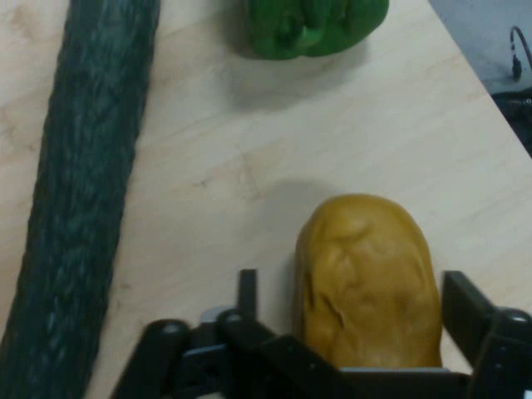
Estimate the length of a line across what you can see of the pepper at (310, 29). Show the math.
True span ≈ 5.7 cm
Endpoints: (248, 29), (374, 29)
Span in the image = 374 - 248 = 126 px
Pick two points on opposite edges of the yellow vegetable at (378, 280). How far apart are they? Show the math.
True span ≈ 4.8 cm
Endpoints: (296, 280), (434, 280)
Span in the image = 434 - 296 = 138 px
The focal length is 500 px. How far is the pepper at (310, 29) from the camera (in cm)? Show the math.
Distance from the camera = focal length × true span / span in the image = 500 × 5.7 / 126 = 22.6 cm
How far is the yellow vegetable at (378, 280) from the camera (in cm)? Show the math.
Distance from the camera = focal length × true span / span in the image = 500 × 4.8 / 138 = 17.4 cm
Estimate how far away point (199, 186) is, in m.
0.234
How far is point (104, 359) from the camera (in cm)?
21.3
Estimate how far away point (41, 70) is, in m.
0.242
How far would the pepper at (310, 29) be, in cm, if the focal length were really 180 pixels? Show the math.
Distance from the camera = focal length × true span / span in the image = 180 × 5.7 / 126 = 8.1 cm
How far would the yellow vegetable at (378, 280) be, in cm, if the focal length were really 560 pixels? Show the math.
Distance from the camera = focal length × true span / span in the image = 560 × 4.8 / 138 = 19.5 cm
